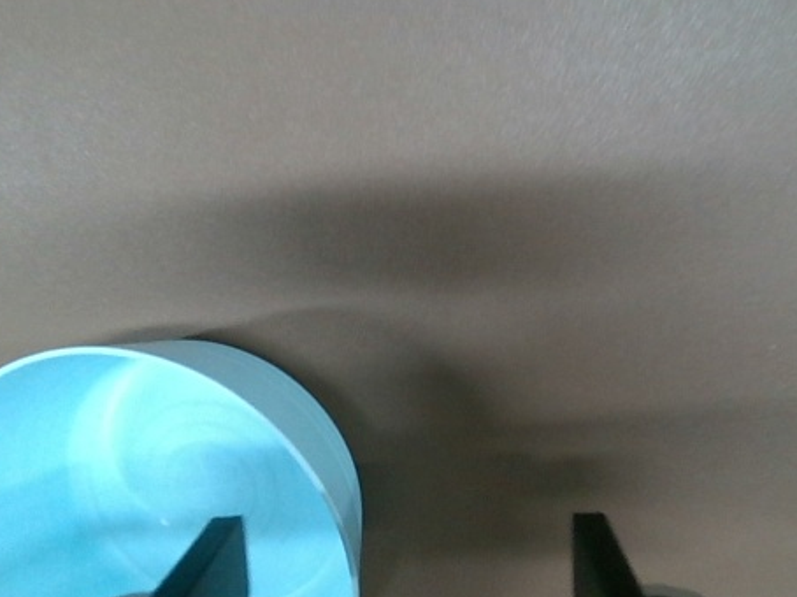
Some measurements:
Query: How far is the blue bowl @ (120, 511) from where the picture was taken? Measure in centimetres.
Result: About 21.9 centimetres
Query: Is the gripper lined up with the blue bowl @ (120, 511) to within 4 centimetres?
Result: No
